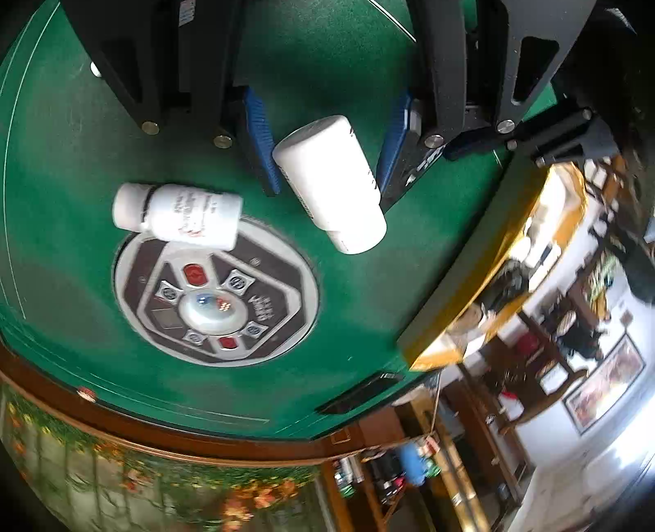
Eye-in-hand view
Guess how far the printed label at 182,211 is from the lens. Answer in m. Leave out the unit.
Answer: 0.119
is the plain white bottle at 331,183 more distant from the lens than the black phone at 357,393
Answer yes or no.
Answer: No.
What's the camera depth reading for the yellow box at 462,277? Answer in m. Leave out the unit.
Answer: 0.221
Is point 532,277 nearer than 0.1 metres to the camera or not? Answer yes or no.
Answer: No.
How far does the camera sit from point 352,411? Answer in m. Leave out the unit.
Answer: 0.456
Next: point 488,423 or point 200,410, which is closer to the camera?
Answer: point 200,410
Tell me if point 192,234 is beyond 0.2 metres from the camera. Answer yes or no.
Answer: No.
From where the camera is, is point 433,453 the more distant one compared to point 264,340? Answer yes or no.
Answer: Yes.
